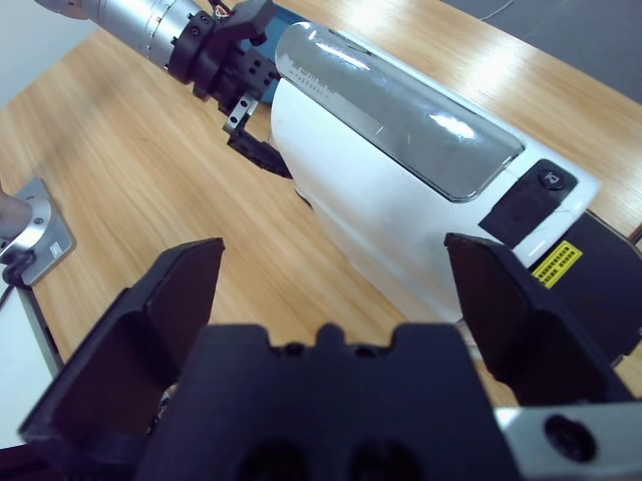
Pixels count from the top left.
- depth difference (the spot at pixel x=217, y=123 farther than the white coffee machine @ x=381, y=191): 306 mm
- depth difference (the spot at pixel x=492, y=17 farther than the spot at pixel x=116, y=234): 945 mm
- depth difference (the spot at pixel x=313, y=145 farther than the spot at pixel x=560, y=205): 62 mm
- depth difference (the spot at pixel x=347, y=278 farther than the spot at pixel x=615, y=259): 196 mm
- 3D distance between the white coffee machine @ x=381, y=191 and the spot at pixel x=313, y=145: 60 mm
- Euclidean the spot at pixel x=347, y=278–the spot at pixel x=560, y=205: 253 mm
